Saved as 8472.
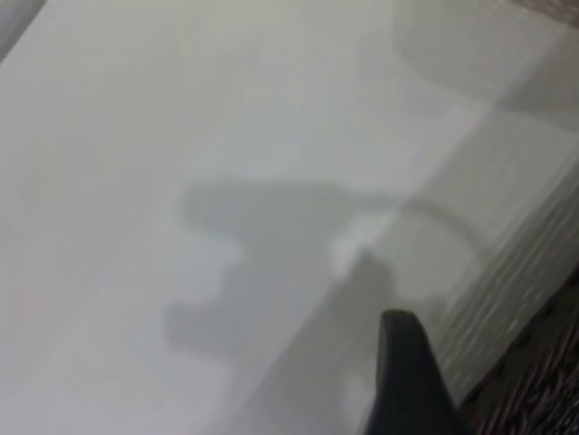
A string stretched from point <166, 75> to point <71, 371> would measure 18 centimetres.
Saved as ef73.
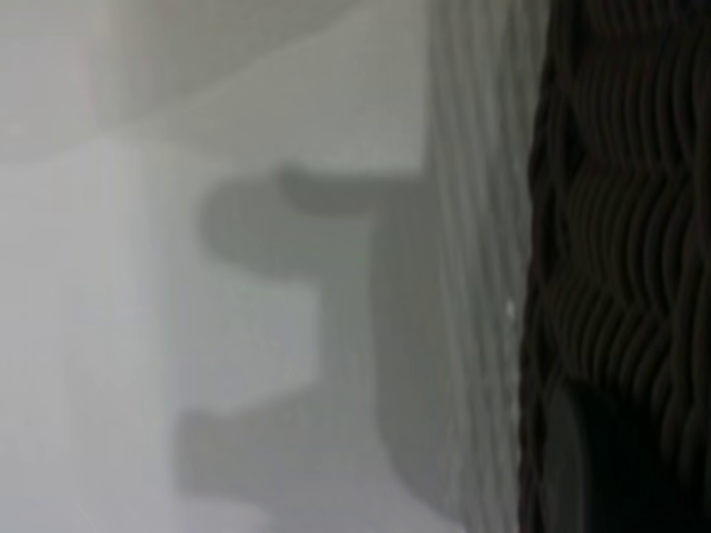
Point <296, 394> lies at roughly 21 centimetres from the camera.
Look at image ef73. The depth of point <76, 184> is 20 centimetres.
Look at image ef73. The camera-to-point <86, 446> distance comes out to 20 centimetres.
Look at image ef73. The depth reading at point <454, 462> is 22 centimetres.
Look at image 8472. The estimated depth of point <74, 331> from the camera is 32 centimetres.
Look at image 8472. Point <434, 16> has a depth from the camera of 33 centimetres.
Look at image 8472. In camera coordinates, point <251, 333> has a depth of 32 centimetres.
